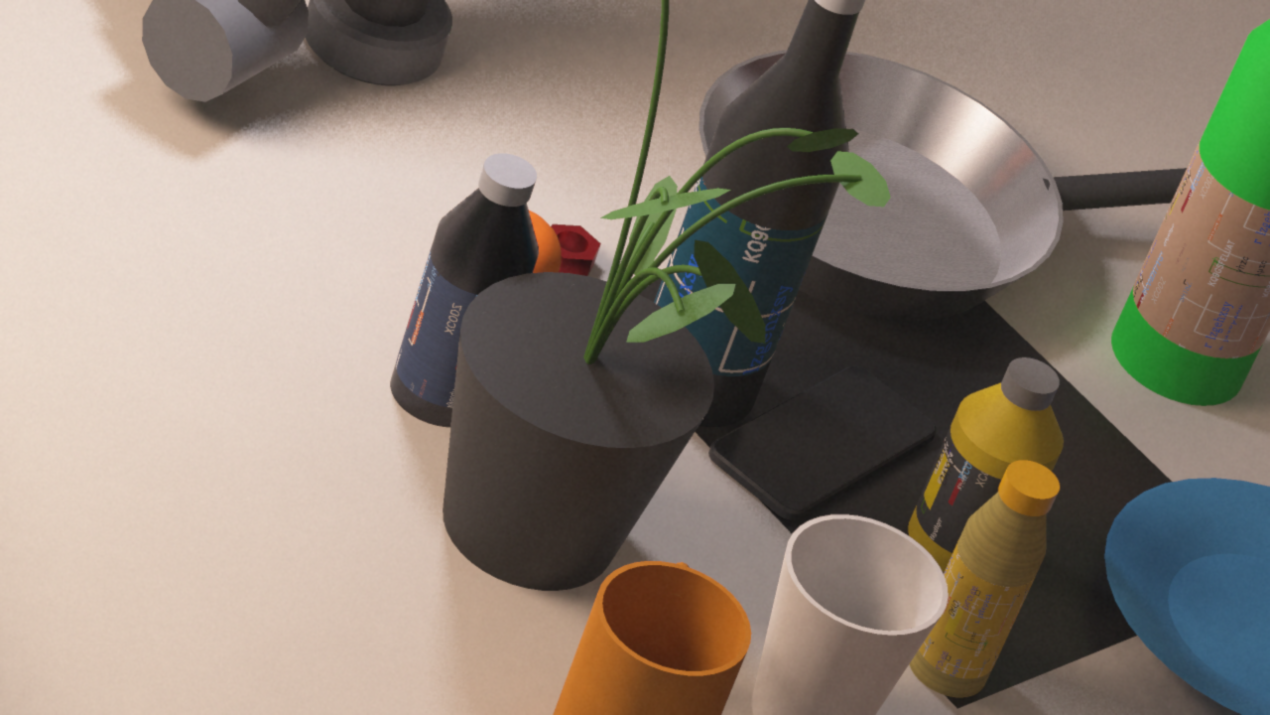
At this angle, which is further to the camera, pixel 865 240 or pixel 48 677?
pixel 865 240

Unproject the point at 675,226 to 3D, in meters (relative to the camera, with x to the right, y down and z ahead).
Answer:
(0.025, -0.081, 2.390)

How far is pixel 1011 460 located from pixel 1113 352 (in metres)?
0.284

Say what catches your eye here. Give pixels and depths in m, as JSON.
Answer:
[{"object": "bottle", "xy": [988, 582], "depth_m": 2.076}]

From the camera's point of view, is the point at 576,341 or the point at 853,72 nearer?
the point at 576,341

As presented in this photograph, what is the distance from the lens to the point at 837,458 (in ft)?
7.372

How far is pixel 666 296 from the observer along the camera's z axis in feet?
7.282

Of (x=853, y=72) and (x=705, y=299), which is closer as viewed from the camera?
(x=705, y=299)

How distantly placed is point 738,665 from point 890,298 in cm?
45.9

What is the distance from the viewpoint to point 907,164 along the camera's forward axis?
2503 mm

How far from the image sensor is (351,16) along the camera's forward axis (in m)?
2.405

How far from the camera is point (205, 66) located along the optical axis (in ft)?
7.519

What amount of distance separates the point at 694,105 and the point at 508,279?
0.431 metres

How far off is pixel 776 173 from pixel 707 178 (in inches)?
1.99

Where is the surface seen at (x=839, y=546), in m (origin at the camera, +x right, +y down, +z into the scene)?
(0.110, 0.101, 2.060)

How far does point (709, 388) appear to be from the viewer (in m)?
2.071

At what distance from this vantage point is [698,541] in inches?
85.45

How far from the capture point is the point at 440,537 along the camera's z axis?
83.23 inches
